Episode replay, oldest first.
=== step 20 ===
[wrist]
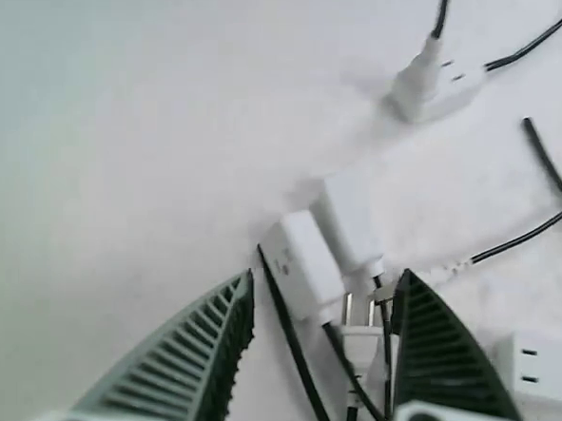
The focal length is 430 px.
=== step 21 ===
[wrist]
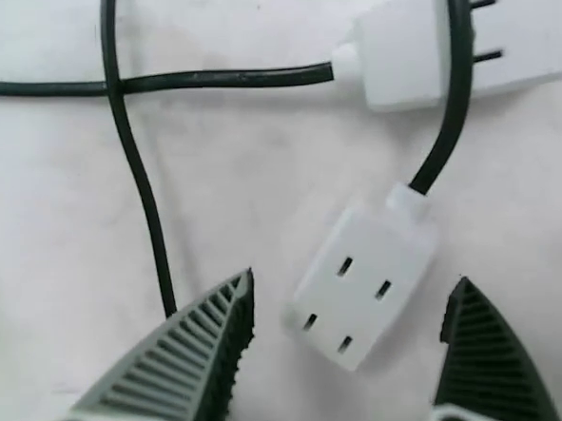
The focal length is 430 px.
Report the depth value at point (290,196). 12.9 centimeters
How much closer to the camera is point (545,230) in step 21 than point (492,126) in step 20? 11.2 centimeters
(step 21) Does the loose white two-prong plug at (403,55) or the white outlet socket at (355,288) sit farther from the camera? The white outlet socket
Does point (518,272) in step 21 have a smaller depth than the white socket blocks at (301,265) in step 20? Yep
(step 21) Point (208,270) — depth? 14.0 centimeters
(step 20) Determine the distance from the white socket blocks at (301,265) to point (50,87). 18.6 centimeters
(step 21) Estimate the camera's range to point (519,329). 13.6 centimeters
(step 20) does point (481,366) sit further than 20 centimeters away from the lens Nope
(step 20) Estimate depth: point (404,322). 10.8 centimeters
